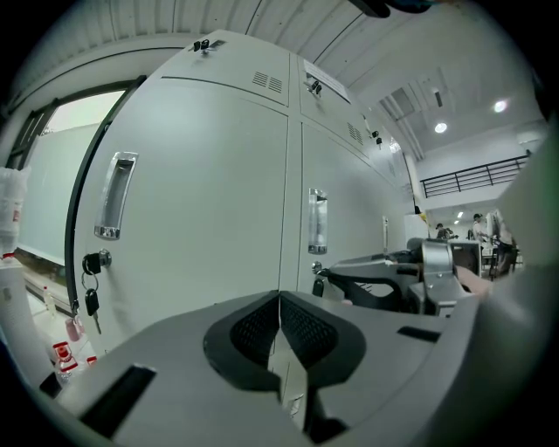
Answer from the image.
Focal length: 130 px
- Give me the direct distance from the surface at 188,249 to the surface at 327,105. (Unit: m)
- My estimate is 0.477 m.
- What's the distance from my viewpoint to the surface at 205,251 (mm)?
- Around 138 mm.
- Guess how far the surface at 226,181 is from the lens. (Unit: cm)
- I'd say 15.7 cm.
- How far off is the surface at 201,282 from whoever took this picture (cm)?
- That's 13.2 cm.
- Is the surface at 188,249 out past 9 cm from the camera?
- yes
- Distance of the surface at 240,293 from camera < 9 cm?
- no
